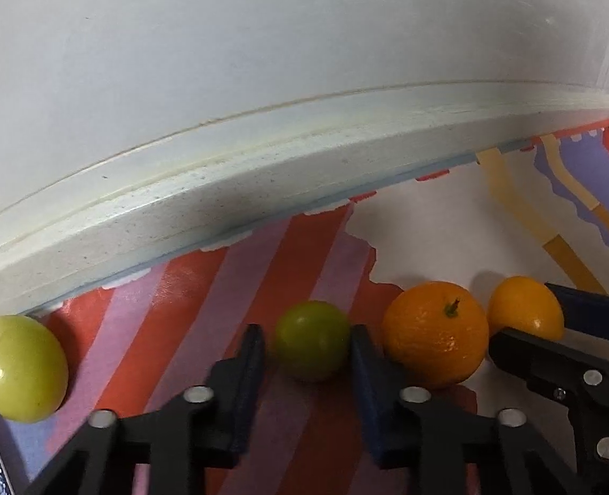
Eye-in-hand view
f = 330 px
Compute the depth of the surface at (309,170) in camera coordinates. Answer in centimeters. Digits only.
14.8
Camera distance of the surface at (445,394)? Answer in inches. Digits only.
4.3
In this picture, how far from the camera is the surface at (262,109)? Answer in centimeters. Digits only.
13.3
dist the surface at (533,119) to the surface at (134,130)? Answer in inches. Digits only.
10.2
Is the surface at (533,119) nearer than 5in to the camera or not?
No
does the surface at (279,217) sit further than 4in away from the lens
Yes
